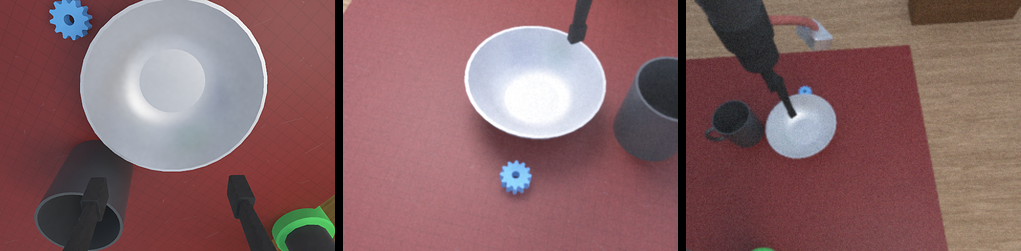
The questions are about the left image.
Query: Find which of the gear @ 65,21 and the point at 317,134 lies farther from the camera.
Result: the point at 317,134
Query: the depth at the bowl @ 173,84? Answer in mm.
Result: I'd estimate 270 millimetres.
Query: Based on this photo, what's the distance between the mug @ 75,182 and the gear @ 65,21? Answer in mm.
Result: Roughly 156 millimetres.
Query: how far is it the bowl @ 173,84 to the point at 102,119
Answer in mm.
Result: 87 millimetres
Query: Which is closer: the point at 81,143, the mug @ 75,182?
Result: The mug @ 75,182 is in front.
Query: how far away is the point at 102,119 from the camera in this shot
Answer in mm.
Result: I'd say 251 millimetres.
